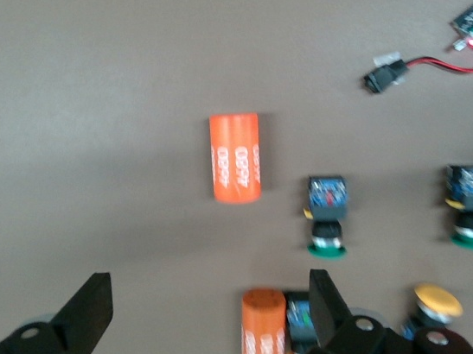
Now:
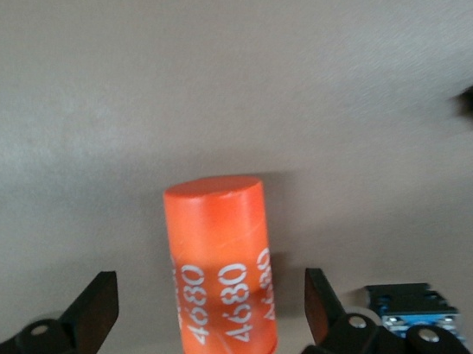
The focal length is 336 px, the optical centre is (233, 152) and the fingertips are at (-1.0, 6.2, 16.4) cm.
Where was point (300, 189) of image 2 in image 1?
[277, 123]
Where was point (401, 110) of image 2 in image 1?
[331, 84]
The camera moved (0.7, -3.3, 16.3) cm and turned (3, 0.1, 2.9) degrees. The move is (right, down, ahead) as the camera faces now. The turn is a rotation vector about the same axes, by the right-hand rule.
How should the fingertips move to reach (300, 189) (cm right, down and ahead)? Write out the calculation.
Match in image 1: (277, 123)
Lens distortion: small
Without the rotation = (277, 123) rotated by (-3, -0.1, -2.9) degrees = (275, 138)
Shift in y = 138 - 189 = -51 px
Pixels from centre = 138 - 152 = -14 px
Depth = (focal length * move down - pixels from centre * move ahead) / shift = (336 * (-3.3) - (-14) * 16.3) / (-51) = (-1108.8 - (-228.2)) / (-51) = -880.6 / (-51) = 17.3 cm
Right of the camera = (x - centre x) * depth / focal length = (300 - 233) * 17.3 / 336 = 3.4 cm
Down from the camera = (y - centre y) * depth / focal length = (189 - 152) * 17.3 / 336 = 1.9 cm
From the fingertips = (right, down, depth) - fingertips = (3.4, 1.9, 17.3) - (-1.0, 6.2, 16.4) = (4.4, -4.3, 0.9) cm
Between the fingers? no
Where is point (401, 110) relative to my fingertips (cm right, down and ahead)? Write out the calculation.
Match in image 1: (331, 84)
Lens distortion: small
Without the rotation = (331, 84) rotated by (-3, -0.1, -2.9) degrees = (326, 97)
Shift in x = 326 - 401 = -75 px
Pixels from centre = 326 - 233 = 93 px
Depth = (focal length * move right - pixels from centre * move ahead) / shift = (336 * 0.7 - 93 * 16.3) / (-75) = (235.2 - 1515.9) / (-75) = -1280.7 / (-75) = 17.1 cm
Right of the camera = (x - centre x) * depth / focal length = (401 - 233) * 17.1 / 336 = 8.6 cm
Down from the camera = (y - centre y) * depth / focal length = (110 - 152) * 17.1 / 336 = -2.1 cm
From the fingertips = (right, down, depth) - fingertips = (8.6, -2.1, 17.1) - (-1.0, 6.2, 16.4) = (9.6, -8.3, 0.7) cm
Between the fingers? no
